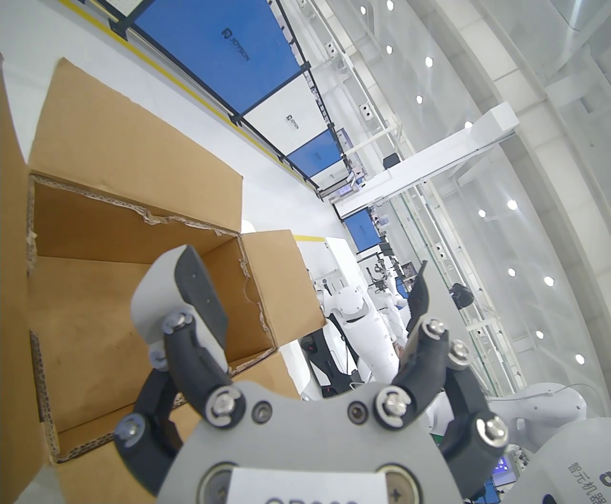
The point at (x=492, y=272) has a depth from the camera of 8.55m.
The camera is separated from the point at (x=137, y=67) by 1.56m.
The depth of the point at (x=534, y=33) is 4.57m.
